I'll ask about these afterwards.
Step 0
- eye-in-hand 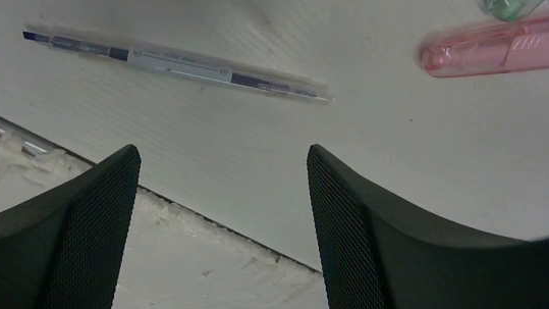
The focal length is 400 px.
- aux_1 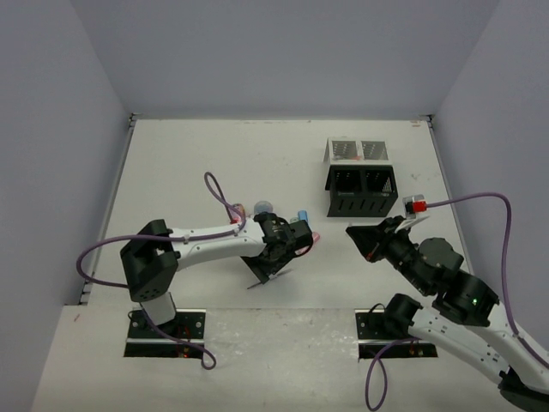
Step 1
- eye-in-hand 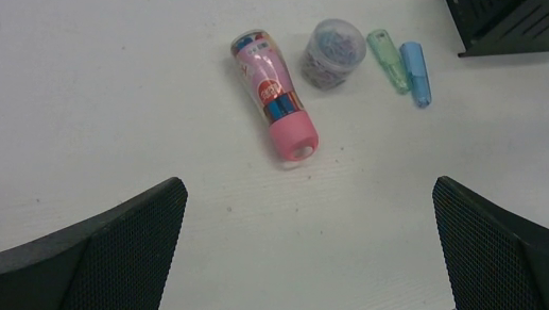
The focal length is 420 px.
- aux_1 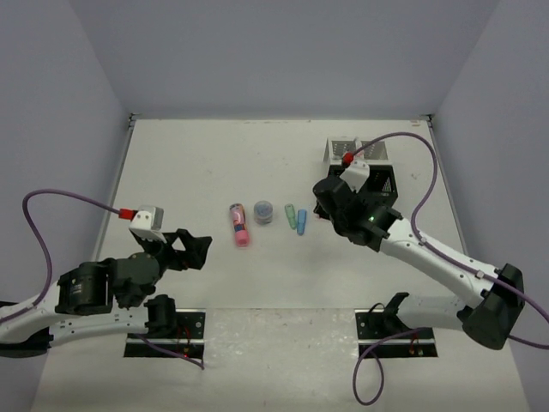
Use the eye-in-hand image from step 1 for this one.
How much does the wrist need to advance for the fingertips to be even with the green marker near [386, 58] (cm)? About 32.4 centimetres
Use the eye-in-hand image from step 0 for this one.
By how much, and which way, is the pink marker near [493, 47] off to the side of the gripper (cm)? 12.7 centimetres right
